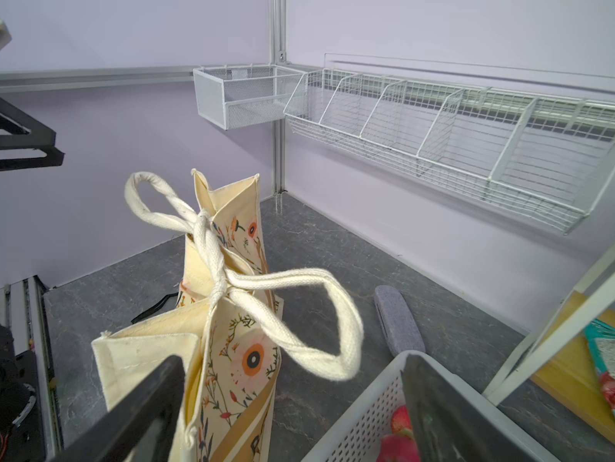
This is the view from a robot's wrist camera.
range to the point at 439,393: 0.078 meters
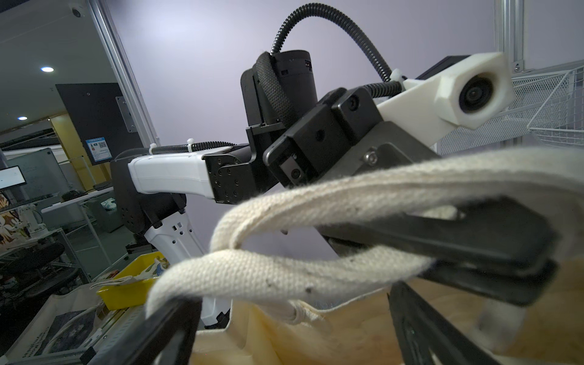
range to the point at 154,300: 0.072 meters
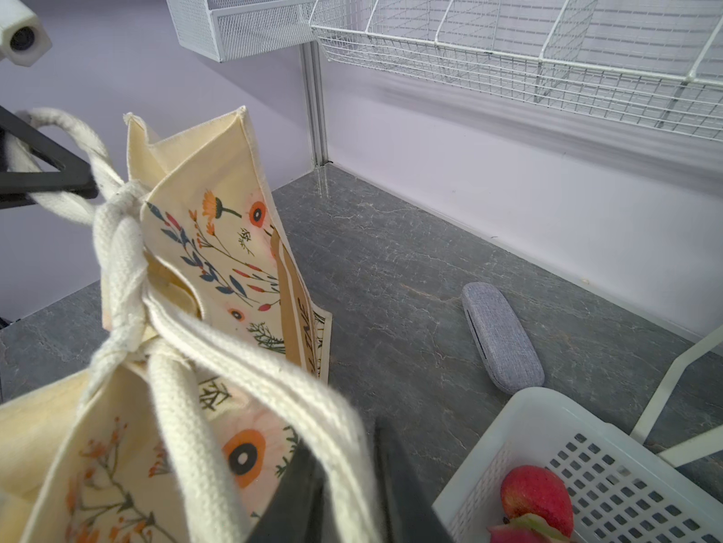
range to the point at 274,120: 0.714 meters
